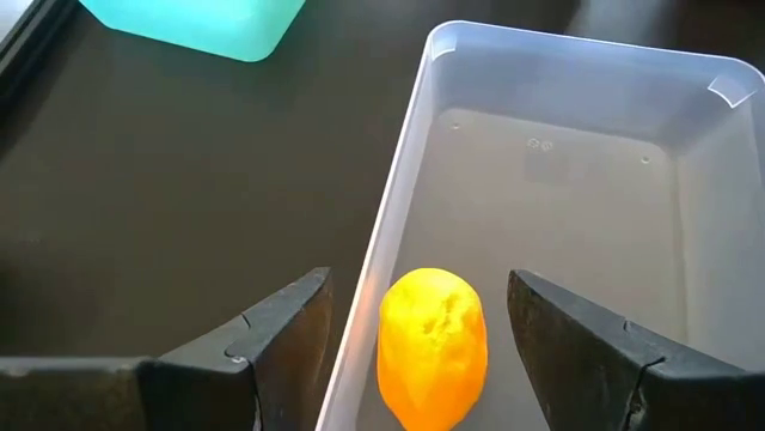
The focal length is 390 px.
The displacement from the fingertips to the yellow lemon at (433, 348) in the end-effector frame is 0.010 m to the right, 0.055 m down and 0.043 m forward.
